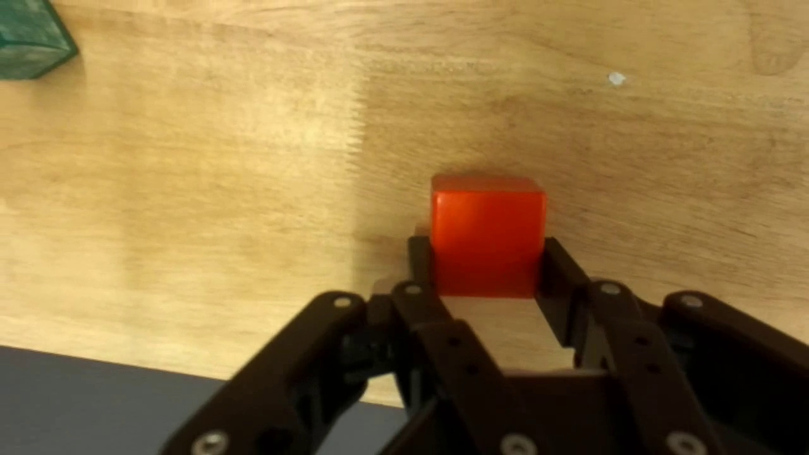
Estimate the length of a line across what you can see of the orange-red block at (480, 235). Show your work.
Physical size ≈ 3.7 cm
Edges: (430, 234), (543, 238)
Size in the image = √((543 - 430)² + (238 - 234)²) = 113 px
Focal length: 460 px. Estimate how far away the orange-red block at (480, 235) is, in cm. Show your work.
Distance = focal length · physical size / size in the image = 460 · 3.7 / 113 = 15.1 cm
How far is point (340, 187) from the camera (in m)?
0.18
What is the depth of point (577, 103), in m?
0.16
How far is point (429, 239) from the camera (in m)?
0.16
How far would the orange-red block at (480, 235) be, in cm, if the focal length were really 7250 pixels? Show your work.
Distance = focal length · physical size / size in the image = 7250 · 3.7 / 113 = 237.4 cm
